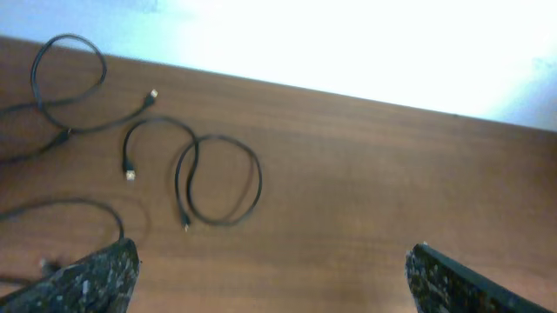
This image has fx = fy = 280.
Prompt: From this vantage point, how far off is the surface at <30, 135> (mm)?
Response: Close to 469 millimetres.

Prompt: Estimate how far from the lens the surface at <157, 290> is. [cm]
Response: Estimated at 38 centimetres.

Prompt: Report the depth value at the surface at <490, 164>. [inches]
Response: The camera is 27 inches from the surface at <490, 164>.

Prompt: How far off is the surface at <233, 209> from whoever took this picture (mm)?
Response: 472 millimetres from the camera.

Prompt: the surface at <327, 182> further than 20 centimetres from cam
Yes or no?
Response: yes

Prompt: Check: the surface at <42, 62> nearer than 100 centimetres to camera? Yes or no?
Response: yes

